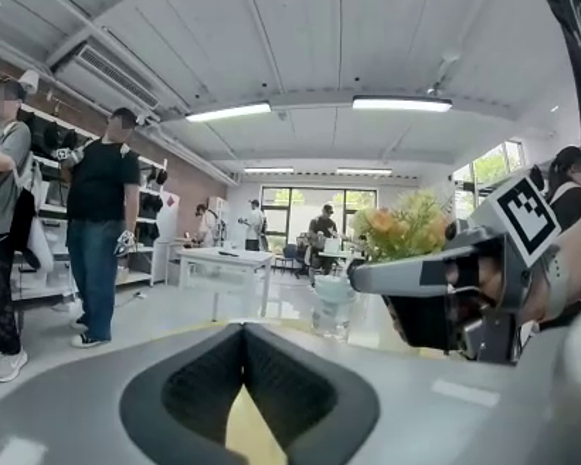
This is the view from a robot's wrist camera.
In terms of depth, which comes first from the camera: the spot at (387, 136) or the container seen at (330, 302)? container seen at (330, 302)
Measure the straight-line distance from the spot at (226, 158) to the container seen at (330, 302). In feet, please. 16.6
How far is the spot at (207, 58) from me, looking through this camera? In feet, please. 6.2
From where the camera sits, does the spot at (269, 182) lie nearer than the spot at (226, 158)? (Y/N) N.
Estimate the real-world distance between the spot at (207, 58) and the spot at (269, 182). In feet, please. 12.3
